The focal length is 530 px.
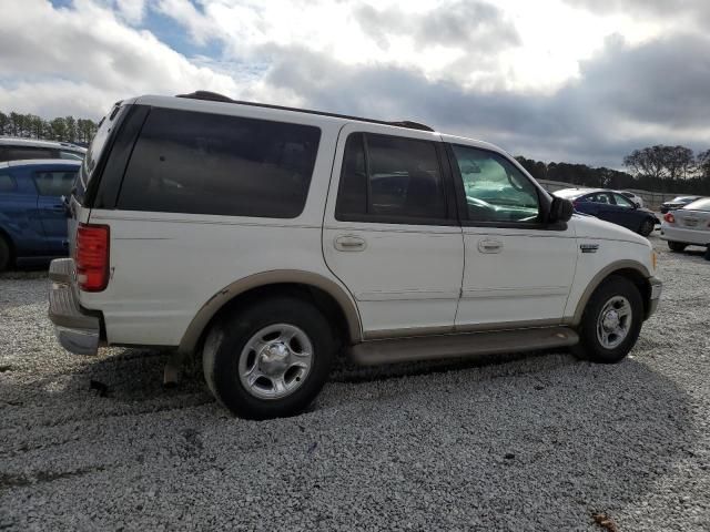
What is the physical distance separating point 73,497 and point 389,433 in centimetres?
170

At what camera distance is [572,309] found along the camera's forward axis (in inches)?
173

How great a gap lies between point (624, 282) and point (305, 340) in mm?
3053

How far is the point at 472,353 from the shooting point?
385 centimetres

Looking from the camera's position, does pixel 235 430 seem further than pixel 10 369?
No

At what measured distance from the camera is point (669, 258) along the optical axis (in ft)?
42.2

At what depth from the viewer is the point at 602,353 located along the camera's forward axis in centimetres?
462

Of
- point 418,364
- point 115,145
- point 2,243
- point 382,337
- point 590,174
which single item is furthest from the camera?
point 590,174

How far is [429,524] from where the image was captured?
2.41 m

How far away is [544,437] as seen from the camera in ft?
10.8

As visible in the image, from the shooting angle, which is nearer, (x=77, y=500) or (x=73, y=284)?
(x=77, y=500)

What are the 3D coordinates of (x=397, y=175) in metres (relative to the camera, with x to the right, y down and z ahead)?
(0.29, -0.62, 3.61)

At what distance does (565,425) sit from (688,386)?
1565 millimetres

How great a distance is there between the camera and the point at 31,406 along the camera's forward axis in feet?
11.1

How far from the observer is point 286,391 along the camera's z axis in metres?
3.31

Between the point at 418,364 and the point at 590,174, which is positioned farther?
the point at 590,174

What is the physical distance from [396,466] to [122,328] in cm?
169

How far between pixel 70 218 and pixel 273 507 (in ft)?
7.77

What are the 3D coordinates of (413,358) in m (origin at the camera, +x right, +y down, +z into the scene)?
(0.40, 0.63, 3.62)

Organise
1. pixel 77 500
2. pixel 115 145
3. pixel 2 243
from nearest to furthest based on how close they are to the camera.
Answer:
pixel 77 500 < pixel 115 145 < pixel 2 243

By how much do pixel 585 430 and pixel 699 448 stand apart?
0.66 meters

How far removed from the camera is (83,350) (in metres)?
2.92

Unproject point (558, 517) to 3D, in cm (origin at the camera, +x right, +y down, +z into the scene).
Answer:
(97, 120, 252)
